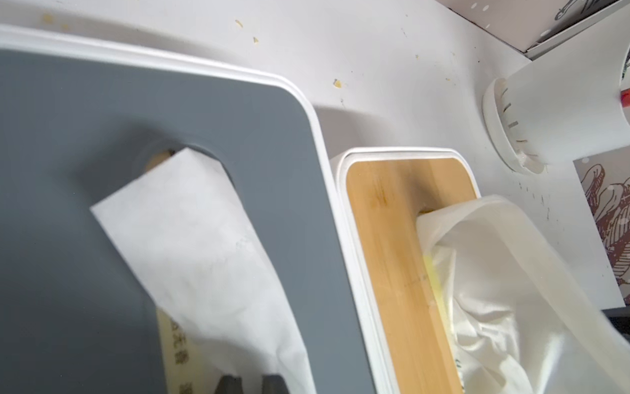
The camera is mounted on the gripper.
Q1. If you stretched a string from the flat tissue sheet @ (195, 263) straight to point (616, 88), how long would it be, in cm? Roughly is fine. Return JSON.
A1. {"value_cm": 41}

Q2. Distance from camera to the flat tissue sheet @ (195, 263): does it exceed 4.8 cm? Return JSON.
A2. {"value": true}

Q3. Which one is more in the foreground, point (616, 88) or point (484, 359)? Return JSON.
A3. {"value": "point (484, 359)"}

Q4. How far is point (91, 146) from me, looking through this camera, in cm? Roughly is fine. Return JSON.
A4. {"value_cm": 9}

